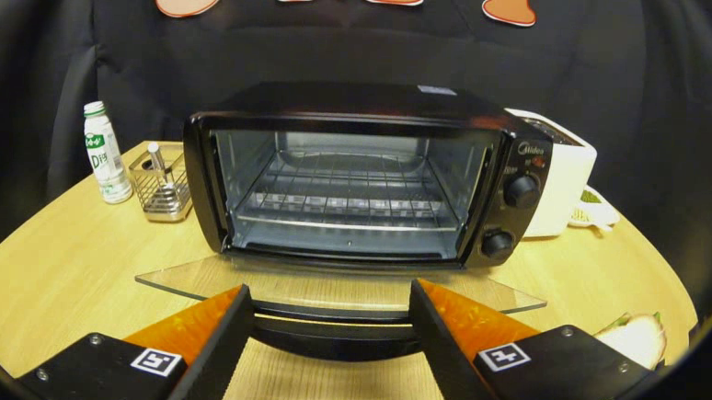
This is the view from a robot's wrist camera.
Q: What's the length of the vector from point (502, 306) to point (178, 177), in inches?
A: 19.1 in.
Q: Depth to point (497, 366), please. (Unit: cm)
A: 6.8 cm.
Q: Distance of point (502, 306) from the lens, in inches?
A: 11.0 in.
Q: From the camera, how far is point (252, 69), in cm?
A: 63.4 cm.
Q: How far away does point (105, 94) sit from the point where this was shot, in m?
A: 0.652 m.
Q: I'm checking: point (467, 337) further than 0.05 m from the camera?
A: Yes.
